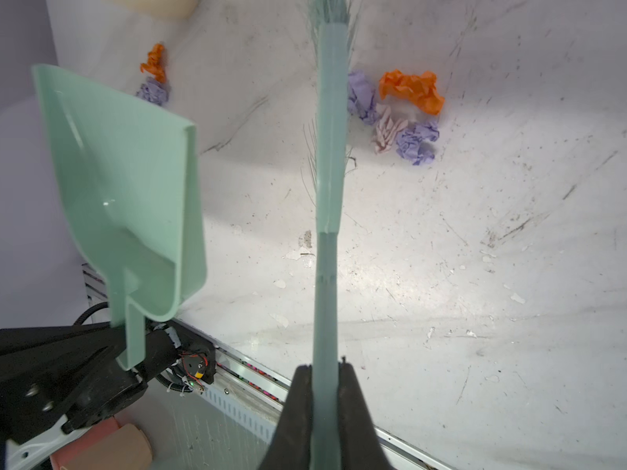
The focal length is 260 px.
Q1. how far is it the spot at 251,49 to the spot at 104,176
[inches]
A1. They're about 7.0 in apart.

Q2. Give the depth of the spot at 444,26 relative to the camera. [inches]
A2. I'd estimate 7.3 in.

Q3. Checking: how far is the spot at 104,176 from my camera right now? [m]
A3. I'd estimate 0.207 m.

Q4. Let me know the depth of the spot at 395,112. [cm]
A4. About 21.5 cm from the camera.

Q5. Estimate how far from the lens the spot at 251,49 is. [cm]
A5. Around 26.8 cm.

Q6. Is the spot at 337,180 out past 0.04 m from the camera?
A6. yes

